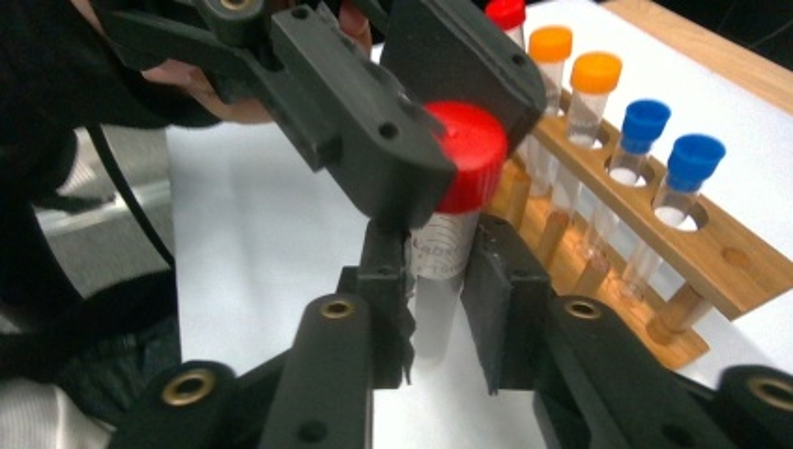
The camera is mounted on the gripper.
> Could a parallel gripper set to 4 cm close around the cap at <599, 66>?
Yes.
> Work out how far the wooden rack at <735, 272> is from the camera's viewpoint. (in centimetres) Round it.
~16 cm.
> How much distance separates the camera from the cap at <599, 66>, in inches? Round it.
~7 in.
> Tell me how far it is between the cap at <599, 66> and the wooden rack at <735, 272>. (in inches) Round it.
~4 in.
